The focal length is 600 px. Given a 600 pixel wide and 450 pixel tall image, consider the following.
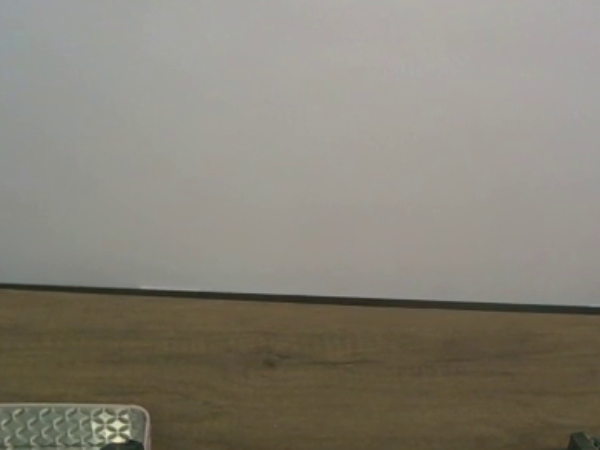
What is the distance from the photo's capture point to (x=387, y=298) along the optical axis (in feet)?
2.30

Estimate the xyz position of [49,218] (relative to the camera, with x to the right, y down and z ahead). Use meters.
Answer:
(-0.245, -0.005, 0.614)

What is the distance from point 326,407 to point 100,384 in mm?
193

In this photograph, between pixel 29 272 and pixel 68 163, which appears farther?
pixel 29 272

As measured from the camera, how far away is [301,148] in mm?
595

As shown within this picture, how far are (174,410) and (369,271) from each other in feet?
0.90

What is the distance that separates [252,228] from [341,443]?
245 millimetres

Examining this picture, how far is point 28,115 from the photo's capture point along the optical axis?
0.56 m

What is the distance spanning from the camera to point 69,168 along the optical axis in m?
0.59

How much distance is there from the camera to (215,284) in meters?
0.67

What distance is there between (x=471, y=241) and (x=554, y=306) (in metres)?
0.16

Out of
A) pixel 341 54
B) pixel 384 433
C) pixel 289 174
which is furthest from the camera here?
pixel 289 174

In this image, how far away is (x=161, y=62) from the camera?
545mm

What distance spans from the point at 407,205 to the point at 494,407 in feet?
0.74

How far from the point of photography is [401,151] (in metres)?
0.60

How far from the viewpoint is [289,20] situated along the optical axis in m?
0.53

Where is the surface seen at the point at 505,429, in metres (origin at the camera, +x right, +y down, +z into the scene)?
(0.186, 0.185, 0.520)

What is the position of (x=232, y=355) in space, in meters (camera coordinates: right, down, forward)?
(-0.063, 0.123, 0.568)

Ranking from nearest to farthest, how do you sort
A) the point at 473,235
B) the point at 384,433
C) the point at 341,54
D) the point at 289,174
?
the point at 384,433 → the point at 341,54 → the point at 289,174 → the point at 473,235

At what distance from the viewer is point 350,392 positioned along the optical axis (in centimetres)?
54.0

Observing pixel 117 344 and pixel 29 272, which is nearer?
pixel 117 344

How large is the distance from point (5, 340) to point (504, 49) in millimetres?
527

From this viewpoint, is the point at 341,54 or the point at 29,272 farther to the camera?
the point at 29,272
